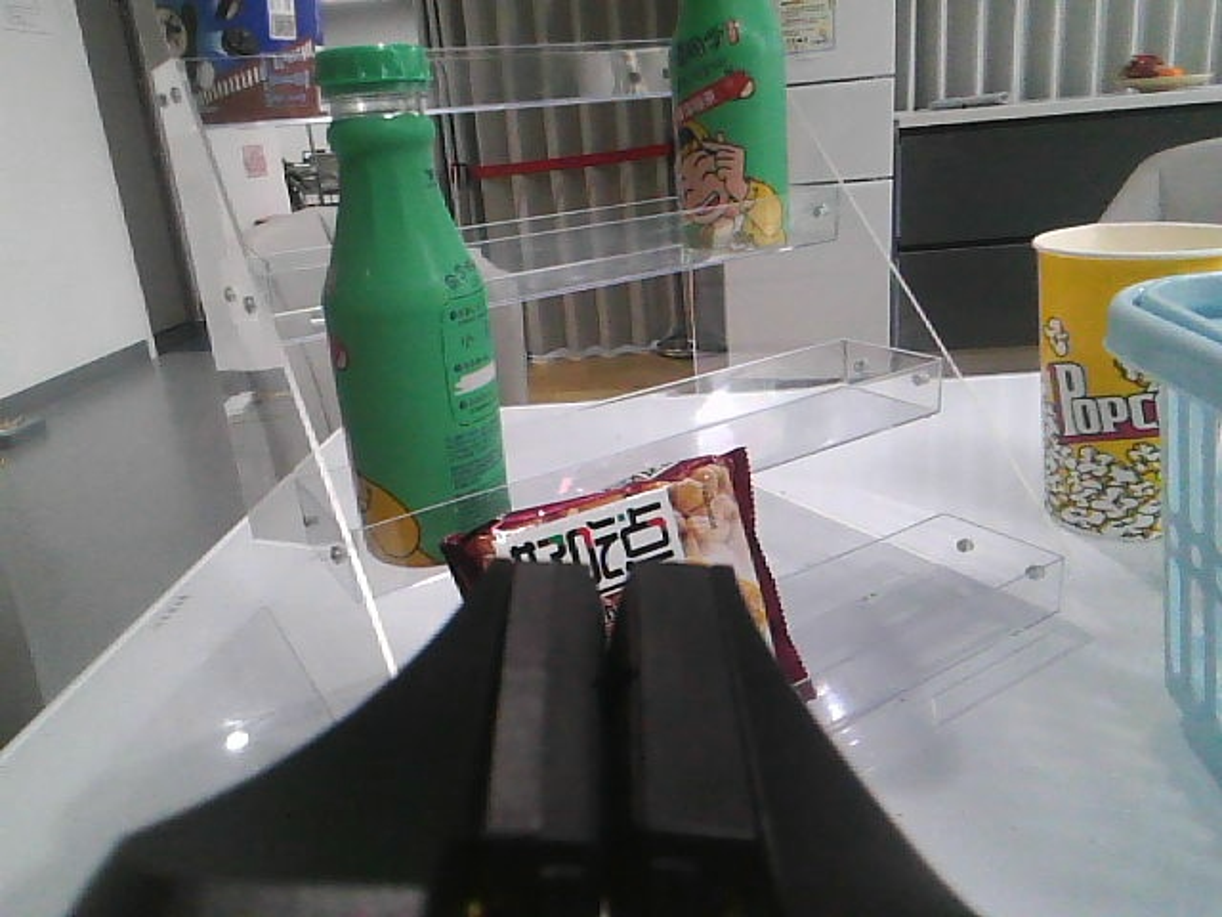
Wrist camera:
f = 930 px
What is the length of the green bottle at its widest or tallest, whichever is longer in meters? Leave out the unit.
Answer: 0.199
Tell me the distance from the viewpoint to the maroon-edged cracker bag. Use meters. Leave out the unit.
Answer: 0.386
How wide does the green bottle measure in meters? Leave out the unit.
Answer: 0.065
Which is closer to the camera if you compare the yellow popcorn cup and the green bottle?
Answer: green bottle
